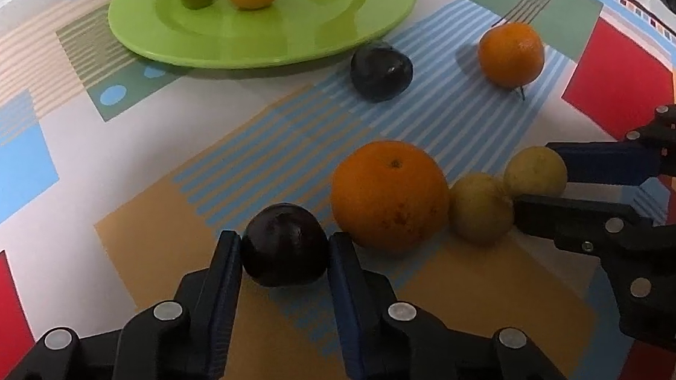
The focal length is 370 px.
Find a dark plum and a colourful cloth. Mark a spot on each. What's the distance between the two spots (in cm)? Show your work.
Dark plum: at (284, 246), depth ≈ 10.6 cm
Colourful cloth: at (5, 318), depth ≈ 11.5 cm
Gap across the image ≈ 13.0 cm
Depth gap = 11.5 − 10.6 = 0.9 cm
Distance = √(gap across the image² + depth gap²) = √(13.0² + 0.9²) = 13.0 cm
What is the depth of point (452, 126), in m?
0.171
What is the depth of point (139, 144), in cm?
17.4
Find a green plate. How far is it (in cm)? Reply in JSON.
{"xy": [349, 23], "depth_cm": 21.0}
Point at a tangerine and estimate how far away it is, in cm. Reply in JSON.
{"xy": [510, 54], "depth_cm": 16.5}
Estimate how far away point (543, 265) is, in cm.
12.1
